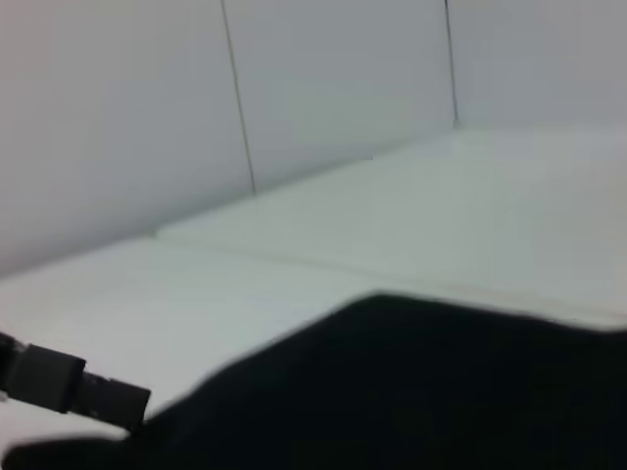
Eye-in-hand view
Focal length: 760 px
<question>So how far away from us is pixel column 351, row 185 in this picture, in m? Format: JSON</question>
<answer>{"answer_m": 0.954}</answer>
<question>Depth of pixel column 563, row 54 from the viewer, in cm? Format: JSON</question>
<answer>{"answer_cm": 104.2}</answer>
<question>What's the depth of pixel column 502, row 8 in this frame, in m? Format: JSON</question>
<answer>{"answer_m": 1.080}</answer>
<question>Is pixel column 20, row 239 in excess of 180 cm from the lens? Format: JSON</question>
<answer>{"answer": false}</answer>
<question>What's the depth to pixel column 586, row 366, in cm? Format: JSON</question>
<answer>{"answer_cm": 40.1}</answer>
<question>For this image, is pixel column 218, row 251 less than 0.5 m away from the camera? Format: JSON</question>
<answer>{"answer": false}</answer>
